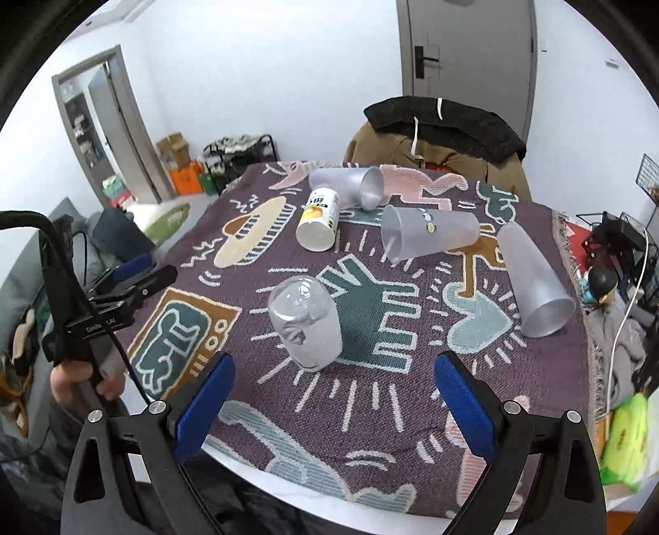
From the lens, the spot at pixel x=121, y=301 is about 0.15 metres away.
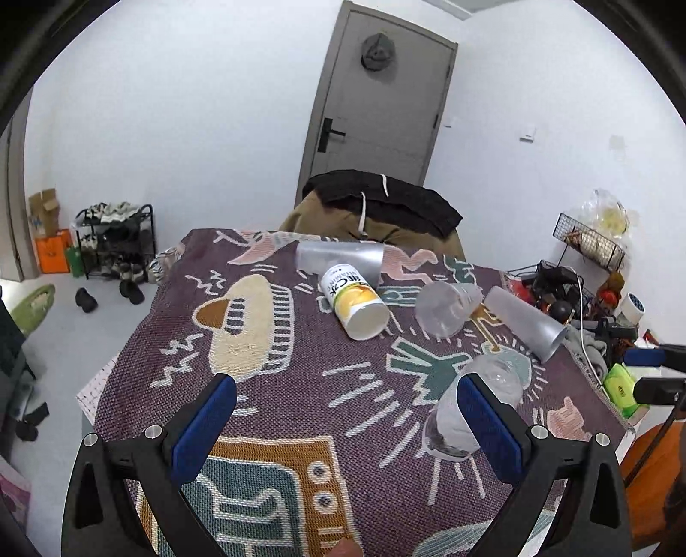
From the lens, the spot at pixel x=238, y=109 is about 1.20 metres away.
